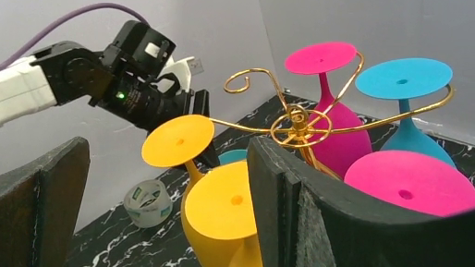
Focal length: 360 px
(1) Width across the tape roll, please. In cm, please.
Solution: Maybe 8.8cm.
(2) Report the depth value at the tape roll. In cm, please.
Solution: It's about 81.5cm away.
